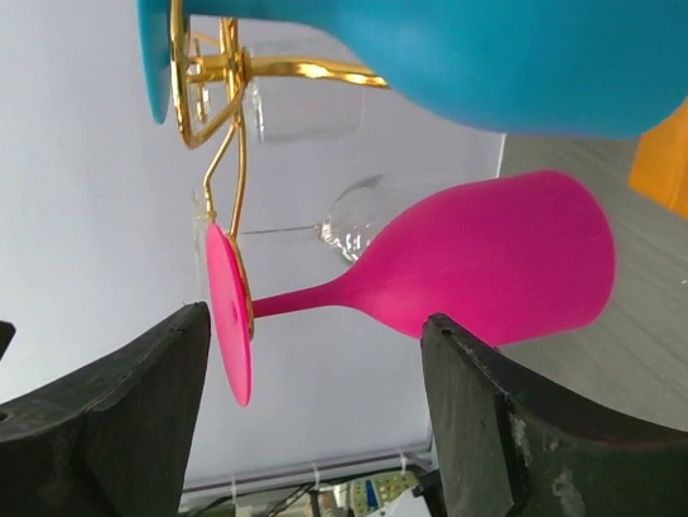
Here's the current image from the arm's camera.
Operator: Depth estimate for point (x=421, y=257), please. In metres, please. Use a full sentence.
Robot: Point (x=421, y=257) lies at roughly 0.237 metres from the camera.
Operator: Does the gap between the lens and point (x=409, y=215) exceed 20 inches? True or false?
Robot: False.
